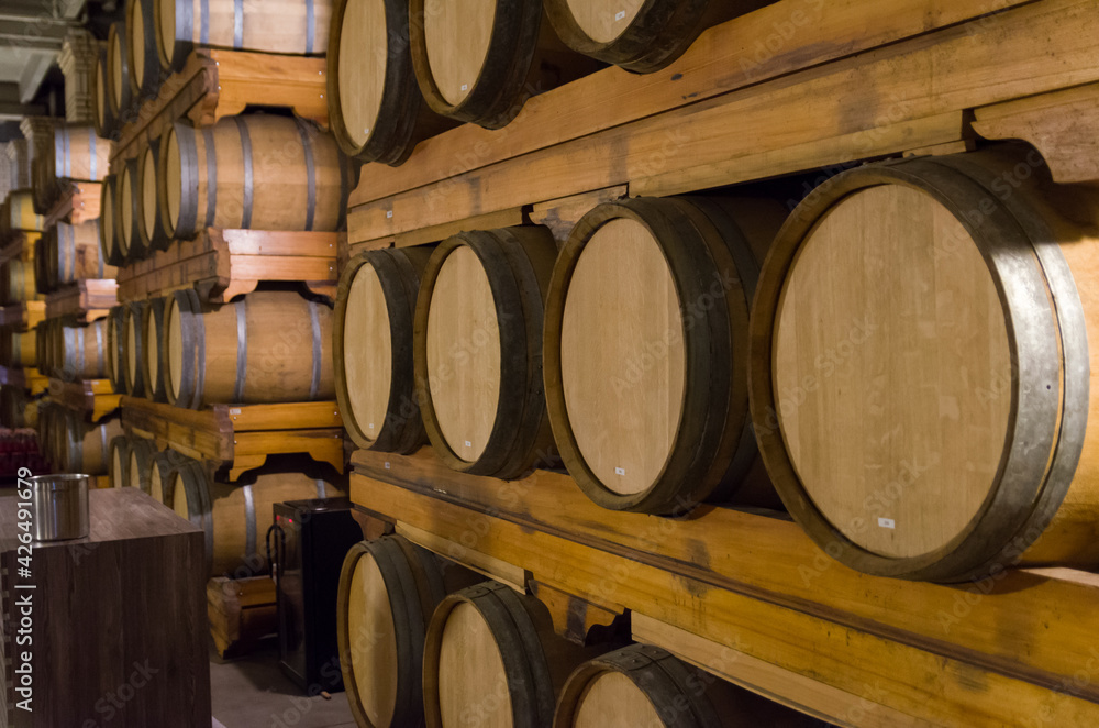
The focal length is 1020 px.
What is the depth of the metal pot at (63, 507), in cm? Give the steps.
Endpoints: (59, 473), (59, 541)
Actual size ≈ 20.2 cm
Size in the image = 541 - 473 = 68 px
Distance from the camera = focal length · actual size / size in the image = 1020 · 20.2 / 68 = 303.0 cm
